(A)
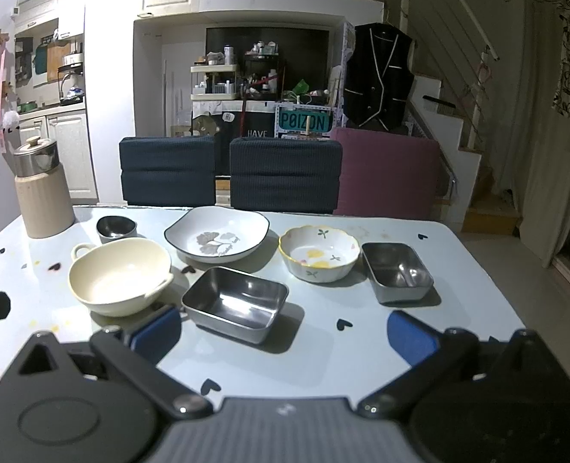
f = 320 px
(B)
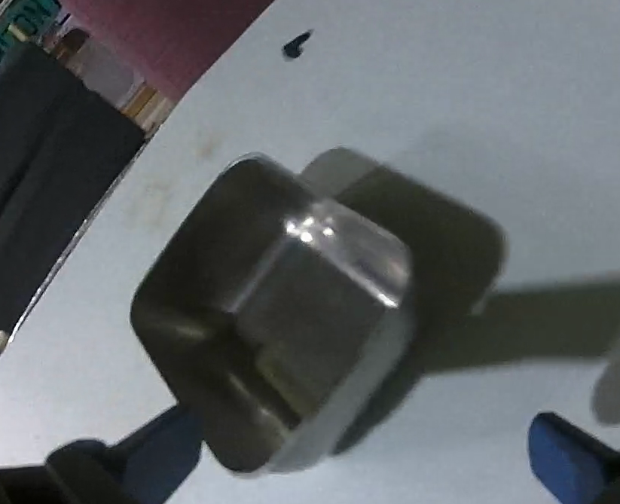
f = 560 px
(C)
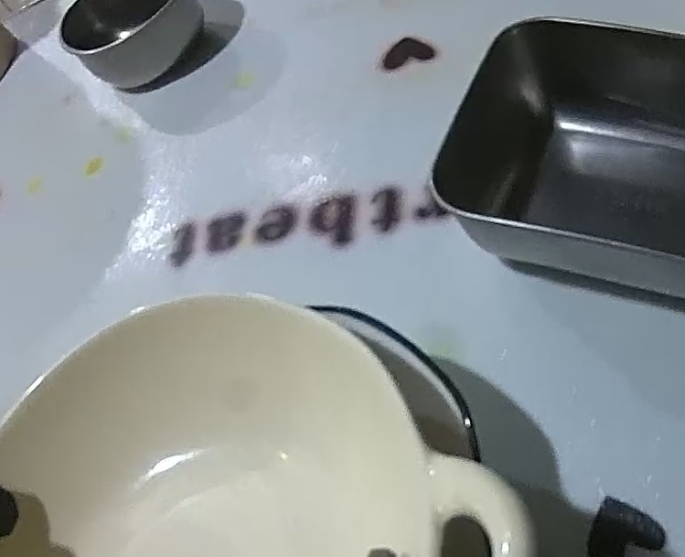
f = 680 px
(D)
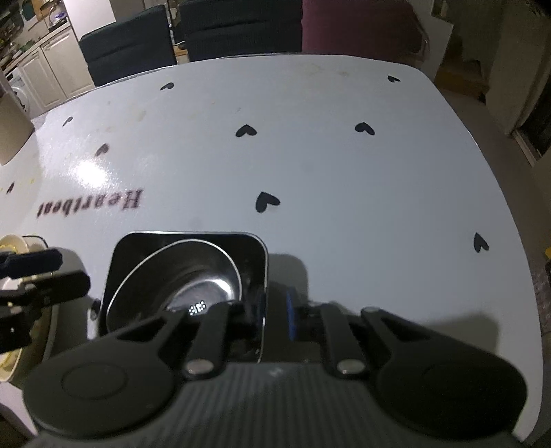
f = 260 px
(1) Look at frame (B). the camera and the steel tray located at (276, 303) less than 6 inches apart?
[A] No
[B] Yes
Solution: [A]
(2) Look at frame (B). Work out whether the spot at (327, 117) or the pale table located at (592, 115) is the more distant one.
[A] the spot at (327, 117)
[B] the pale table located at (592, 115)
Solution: [A]
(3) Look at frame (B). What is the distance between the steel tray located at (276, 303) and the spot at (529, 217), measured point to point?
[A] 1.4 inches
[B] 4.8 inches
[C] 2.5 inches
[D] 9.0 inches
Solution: [B]
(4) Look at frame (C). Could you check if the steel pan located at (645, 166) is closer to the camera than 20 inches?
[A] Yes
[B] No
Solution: [A]
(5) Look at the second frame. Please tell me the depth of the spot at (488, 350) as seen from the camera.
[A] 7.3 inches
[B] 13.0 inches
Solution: [A]
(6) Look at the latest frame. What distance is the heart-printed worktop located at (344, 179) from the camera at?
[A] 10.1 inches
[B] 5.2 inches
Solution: [A]
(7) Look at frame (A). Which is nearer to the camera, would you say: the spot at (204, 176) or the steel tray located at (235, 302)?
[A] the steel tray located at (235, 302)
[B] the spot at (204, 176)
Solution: [A]
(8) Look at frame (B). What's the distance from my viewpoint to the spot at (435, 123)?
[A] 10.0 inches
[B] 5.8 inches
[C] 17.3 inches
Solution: [A]
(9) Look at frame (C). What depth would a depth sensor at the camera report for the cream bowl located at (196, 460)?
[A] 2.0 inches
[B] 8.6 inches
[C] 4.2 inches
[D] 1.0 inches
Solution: [B]
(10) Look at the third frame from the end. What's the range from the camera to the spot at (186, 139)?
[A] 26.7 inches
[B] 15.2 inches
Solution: [B]
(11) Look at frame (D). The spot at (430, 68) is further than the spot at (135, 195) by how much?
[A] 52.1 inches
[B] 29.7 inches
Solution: [A]
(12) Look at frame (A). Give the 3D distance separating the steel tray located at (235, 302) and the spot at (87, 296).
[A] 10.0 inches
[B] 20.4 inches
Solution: [A]
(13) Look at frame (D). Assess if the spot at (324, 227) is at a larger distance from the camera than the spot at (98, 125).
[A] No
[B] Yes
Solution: [A]
